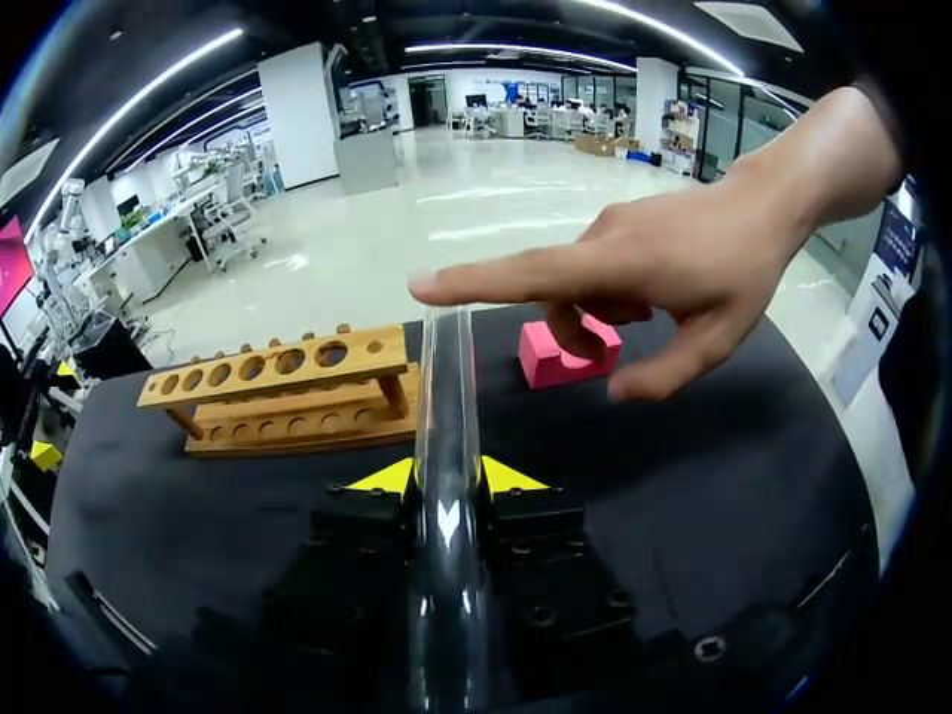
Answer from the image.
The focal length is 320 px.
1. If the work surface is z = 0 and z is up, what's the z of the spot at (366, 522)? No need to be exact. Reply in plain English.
It's 5 inches up.
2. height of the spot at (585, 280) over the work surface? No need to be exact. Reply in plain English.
Its height is 6 inches.
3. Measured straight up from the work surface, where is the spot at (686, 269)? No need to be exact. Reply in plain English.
It's 6 inches up.
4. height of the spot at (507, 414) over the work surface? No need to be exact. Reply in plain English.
It's 0 inches up.
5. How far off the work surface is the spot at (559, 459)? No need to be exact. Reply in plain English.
It's 0 inches up.
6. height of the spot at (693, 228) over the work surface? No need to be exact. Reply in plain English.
Its height is 7 inches.
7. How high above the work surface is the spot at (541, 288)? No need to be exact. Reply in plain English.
It's 6 inches up.
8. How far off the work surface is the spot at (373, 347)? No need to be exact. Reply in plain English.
Its height is 3 inches.
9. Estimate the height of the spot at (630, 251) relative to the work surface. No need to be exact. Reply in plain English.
Its height is 6 inches.
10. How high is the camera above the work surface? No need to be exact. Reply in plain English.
It's 8 inches up.
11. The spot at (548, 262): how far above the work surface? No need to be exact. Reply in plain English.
Its height is 6 inches.
